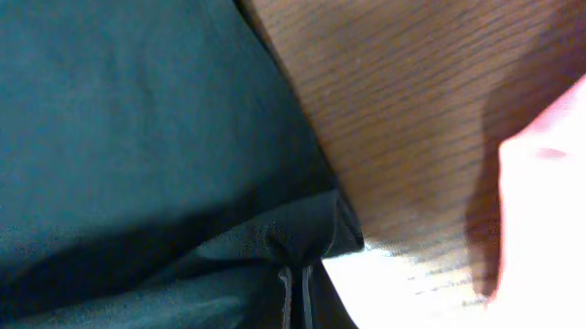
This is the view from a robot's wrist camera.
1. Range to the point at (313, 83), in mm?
Approx. 122 mm.
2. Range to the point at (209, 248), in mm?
Approx. 139 mm.
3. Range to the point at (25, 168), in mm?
Approx. 162 mm.
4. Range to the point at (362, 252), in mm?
Approx. 123 mm.
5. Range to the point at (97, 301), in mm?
Approx. 154 mm.
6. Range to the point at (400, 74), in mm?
Approx. 113 mm.
